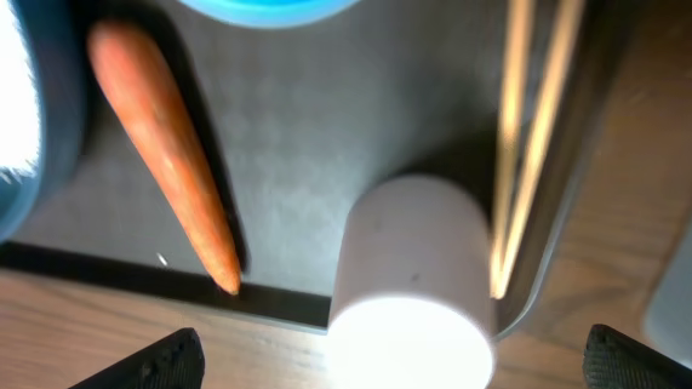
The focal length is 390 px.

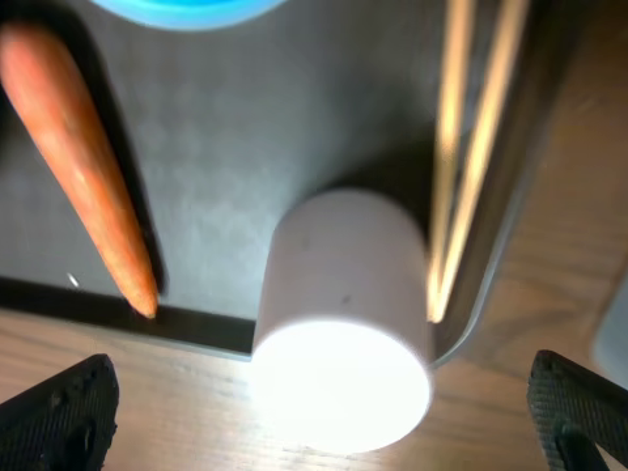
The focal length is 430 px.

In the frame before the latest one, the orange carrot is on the left.
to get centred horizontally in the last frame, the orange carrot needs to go right.
